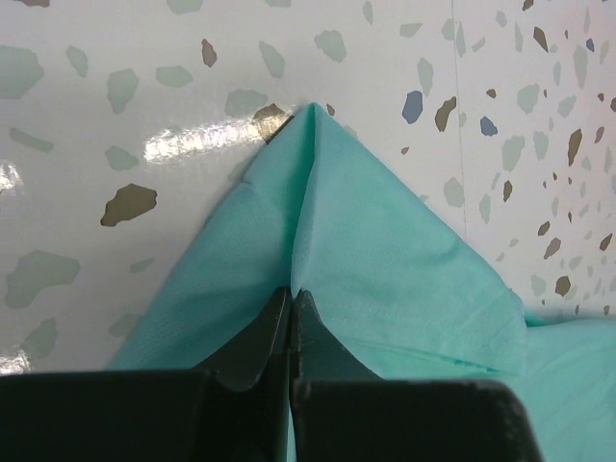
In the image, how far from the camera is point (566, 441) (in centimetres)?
30.8

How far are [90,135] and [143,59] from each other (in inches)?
1.18

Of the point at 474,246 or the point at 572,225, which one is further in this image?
the point at 572,225

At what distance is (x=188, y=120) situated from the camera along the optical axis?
0.428 feet

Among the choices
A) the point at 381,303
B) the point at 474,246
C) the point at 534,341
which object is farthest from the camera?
the point at 534,341

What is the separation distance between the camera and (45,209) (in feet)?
0.377

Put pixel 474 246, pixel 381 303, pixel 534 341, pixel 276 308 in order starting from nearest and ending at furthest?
pixel 276 308
pixel 381 303
pixel 474 246
pixel 534 341

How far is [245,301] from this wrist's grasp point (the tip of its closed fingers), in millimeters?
19

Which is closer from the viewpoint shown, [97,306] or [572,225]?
[97,306]

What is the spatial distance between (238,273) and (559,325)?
25.4 cm

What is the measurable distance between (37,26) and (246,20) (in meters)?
0.064

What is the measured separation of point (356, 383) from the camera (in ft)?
0.108

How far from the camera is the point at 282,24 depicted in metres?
0.140

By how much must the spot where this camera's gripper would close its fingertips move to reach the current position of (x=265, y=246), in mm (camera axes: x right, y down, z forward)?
(-11, -19, 1)

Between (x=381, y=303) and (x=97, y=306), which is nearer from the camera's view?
(x=97, y=306)

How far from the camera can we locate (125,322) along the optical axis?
0.132 meters

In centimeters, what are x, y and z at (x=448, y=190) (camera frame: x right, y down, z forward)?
(7.1, -2.3, 19.9)

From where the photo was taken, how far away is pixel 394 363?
7.65 inches

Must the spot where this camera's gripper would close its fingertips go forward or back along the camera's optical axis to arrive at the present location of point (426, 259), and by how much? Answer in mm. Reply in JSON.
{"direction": "forward", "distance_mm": 40}

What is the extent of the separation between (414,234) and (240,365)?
12.6 centimetres

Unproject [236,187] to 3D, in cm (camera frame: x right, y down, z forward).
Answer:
(-3.0, -1.8, 14.3)

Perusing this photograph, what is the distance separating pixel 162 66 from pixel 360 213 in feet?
0.313

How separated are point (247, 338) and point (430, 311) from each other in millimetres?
131

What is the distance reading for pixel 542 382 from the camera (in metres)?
0.274

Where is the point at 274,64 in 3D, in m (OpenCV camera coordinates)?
(-0.015, -0.065, 0.142)

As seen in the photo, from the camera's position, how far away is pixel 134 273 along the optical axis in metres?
0.131

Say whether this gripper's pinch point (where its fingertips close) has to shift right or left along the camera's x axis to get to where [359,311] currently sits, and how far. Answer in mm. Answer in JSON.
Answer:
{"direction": "right", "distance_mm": 30}
